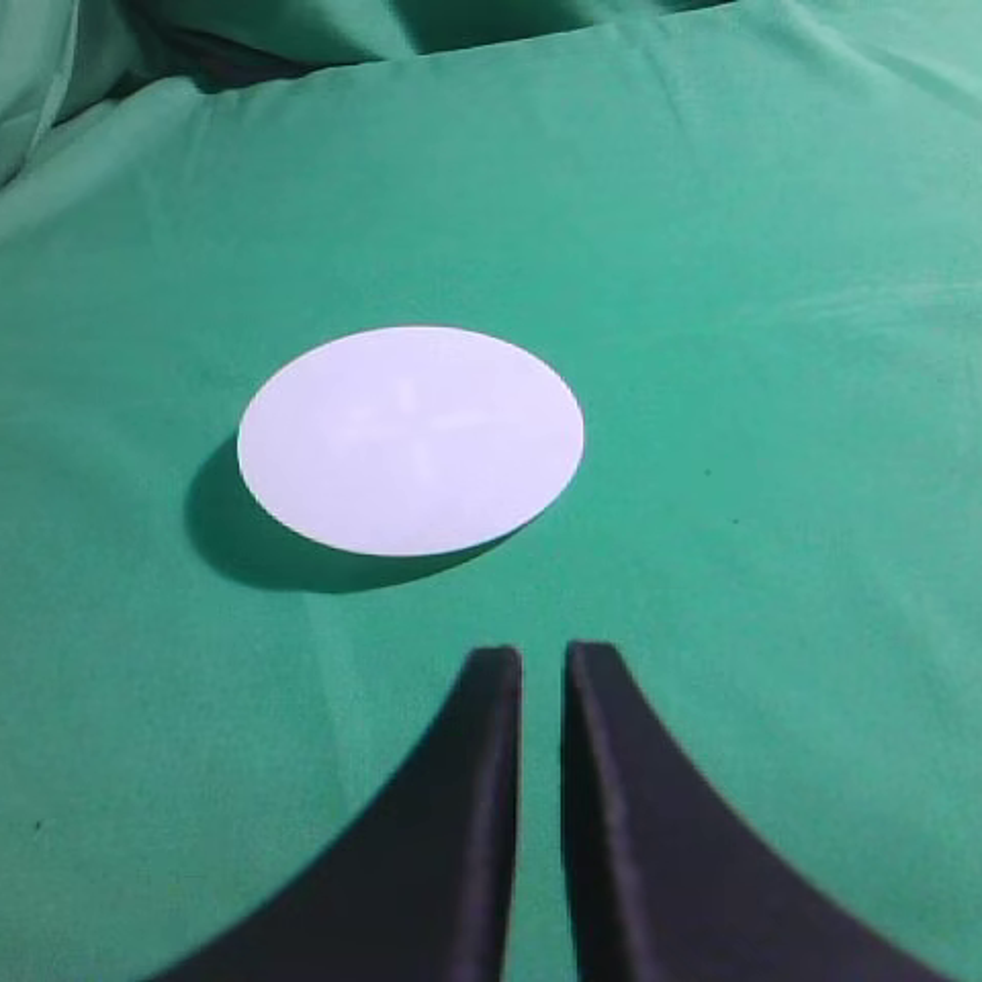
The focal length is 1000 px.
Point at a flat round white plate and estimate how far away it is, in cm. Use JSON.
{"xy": [412, 436], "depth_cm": 34.9}
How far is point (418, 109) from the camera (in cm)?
59.6
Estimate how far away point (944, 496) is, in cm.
30.7
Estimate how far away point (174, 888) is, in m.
0.24
